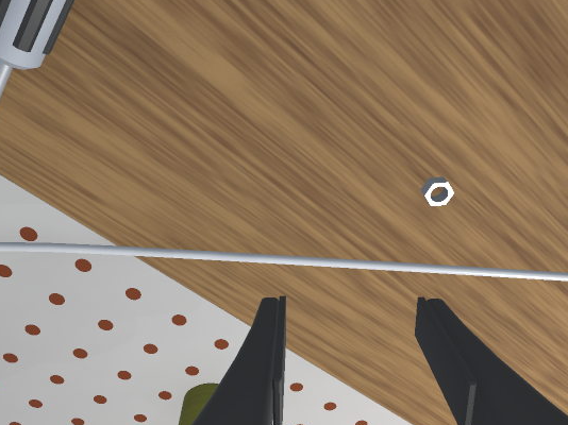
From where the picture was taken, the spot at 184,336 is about 25.5 centimeters away.
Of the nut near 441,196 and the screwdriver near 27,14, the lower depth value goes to the screwdriver.
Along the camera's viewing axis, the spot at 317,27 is 16.9 centimeters out.
